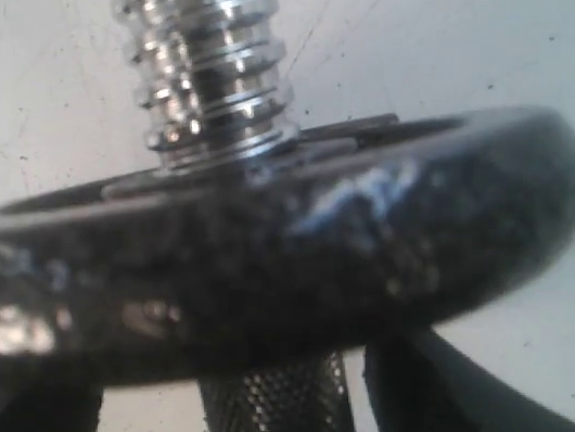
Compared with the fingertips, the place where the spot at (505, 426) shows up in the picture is lower.
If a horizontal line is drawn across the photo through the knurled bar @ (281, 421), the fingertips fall above it.
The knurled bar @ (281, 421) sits 3.4 cm from the gripper's fingertips.
